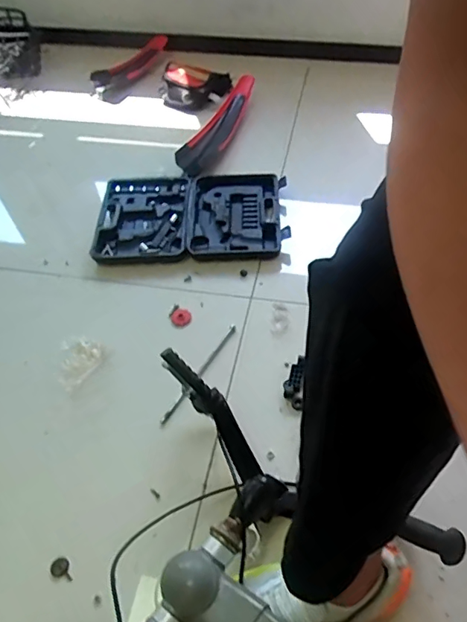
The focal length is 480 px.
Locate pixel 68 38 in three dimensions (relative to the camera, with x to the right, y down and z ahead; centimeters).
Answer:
(-51.5, -85.6, 156.8)

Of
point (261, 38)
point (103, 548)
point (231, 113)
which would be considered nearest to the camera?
point (103, 548)

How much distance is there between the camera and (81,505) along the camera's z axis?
2.286 ft

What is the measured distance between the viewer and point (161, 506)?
2.236 feet

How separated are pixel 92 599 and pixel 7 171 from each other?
3.670 feet

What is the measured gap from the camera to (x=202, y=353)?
86.0 cm

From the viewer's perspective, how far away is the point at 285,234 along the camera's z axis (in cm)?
97.4

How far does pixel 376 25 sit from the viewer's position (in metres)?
1.804

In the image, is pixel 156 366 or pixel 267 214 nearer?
pixel 156 366

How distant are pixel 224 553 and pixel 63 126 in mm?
1153

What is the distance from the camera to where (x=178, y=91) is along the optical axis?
136.6 centimetres

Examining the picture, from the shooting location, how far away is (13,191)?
4.638ft

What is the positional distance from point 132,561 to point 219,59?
4.318 ft

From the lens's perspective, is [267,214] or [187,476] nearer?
[187,476]

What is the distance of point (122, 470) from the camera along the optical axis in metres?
0.721

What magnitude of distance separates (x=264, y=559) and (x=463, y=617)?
0.825ft

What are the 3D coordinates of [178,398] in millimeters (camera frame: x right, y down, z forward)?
(-86, 140, 781)

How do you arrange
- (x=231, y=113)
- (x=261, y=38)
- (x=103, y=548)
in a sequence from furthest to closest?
(x=261, y=38) → (x=231, y=113) → (x=103, y=548)

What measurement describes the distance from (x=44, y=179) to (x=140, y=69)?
43.2cm

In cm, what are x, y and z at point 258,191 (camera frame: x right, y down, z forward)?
(5.7, -26.4, 107.0)

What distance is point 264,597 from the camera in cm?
53.8

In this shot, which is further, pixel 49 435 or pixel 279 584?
pixel 49 435

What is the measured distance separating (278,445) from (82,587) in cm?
31.4
